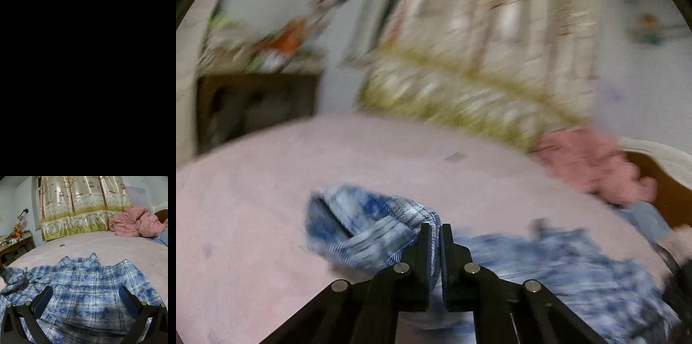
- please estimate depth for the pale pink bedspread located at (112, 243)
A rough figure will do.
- Around 0.58 meters.
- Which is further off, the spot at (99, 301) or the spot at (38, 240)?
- The spot at (38, 240) is more distant.
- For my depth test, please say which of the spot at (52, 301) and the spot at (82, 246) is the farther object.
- I'd go with the spot at (82, 246).
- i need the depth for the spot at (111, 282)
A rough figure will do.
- Close to 0.22 meters.
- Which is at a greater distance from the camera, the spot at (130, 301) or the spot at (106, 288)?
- I think the spot at (106, 288).
